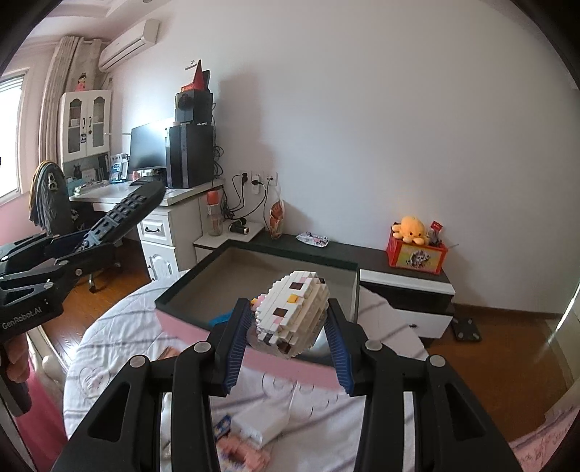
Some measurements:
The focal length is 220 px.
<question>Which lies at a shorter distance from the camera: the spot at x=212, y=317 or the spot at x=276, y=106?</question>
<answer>The spot at x=212, y=317</answer>
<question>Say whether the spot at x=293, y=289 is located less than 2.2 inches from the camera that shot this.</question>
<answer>No</answer>
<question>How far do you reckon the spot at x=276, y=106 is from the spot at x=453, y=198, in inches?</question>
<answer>46.9 inches</answer>
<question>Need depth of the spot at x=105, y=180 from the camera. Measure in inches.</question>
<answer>61.4 inches</answer>
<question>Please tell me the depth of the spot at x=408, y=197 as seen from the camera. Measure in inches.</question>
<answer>44.7 inches</answer>
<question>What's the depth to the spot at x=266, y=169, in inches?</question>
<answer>51.2 inches</answer>
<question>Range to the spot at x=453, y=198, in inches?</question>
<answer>41.1 inches</answer>
